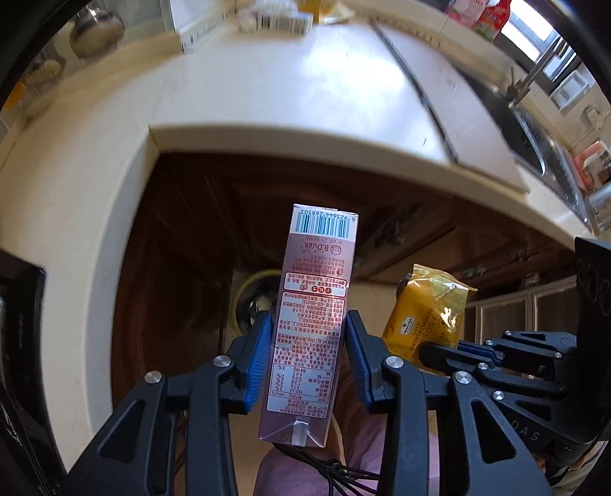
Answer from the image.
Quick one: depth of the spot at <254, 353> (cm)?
~8.7 centimeters
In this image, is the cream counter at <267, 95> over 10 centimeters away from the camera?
Yes
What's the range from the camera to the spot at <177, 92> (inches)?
~7.3 inches
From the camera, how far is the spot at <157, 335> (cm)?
~28.6 centimeters
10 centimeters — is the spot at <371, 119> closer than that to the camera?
No
